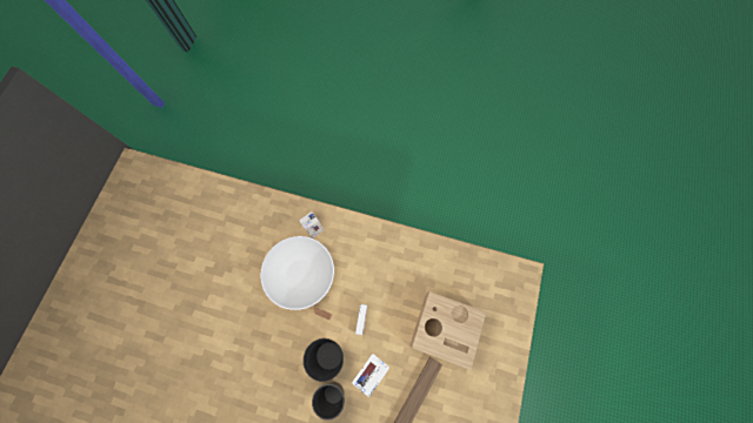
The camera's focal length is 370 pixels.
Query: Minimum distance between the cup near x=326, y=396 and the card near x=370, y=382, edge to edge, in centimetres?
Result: 2.6 centimetres
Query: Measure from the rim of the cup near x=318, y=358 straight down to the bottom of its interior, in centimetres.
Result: 10.9 centimetres
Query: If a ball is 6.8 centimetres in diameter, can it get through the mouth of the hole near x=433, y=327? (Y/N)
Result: N
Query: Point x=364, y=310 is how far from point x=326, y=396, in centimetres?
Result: 22.7 centimetres
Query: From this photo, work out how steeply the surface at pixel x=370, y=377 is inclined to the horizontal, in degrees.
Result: 0°
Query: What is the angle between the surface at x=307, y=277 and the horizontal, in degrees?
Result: 0°
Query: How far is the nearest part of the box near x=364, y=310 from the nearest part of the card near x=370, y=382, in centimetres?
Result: 5.4 centimetres
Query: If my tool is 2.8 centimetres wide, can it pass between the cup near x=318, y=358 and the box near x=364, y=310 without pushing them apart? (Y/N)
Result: Y
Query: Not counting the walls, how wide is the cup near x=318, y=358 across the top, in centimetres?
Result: 9.0 centimetres
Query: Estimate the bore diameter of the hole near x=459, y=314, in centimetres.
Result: 4.1 centimetres
